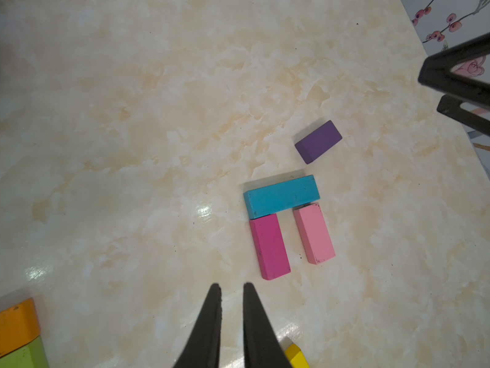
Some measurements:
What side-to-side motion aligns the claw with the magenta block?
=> 3.8 cm to the right, approximately.
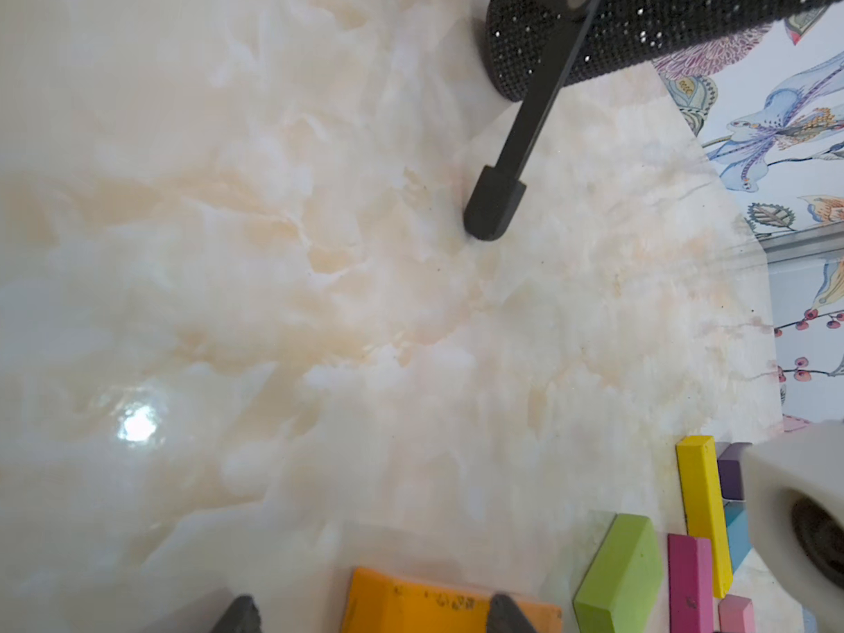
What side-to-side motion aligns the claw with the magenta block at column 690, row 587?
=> 17.7 cm to the right, approximately.
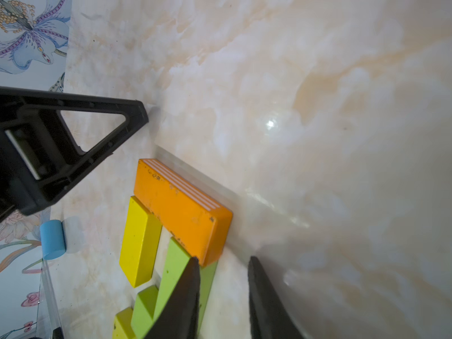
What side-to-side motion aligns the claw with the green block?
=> 3.1 cm to the left, approximately.
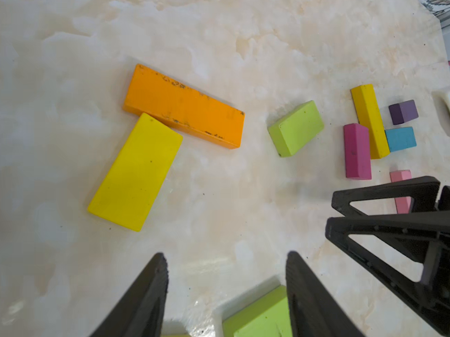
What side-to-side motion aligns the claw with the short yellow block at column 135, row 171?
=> 5.4 cm to the left, approximately.
